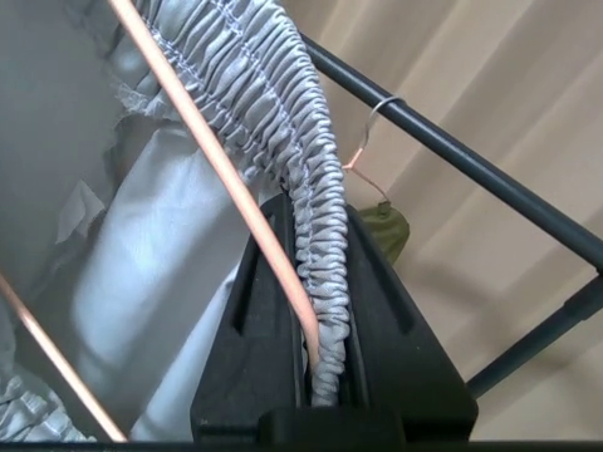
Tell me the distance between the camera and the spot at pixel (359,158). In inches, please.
The depth of the spot at pixel (359,158) is 28.2 in.
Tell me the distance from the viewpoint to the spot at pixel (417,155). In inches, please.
The range from the camera to the spot at pixel (417,155) is 26.9 in.
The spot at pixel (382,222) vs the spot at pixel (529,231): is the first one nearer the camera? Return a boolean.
true
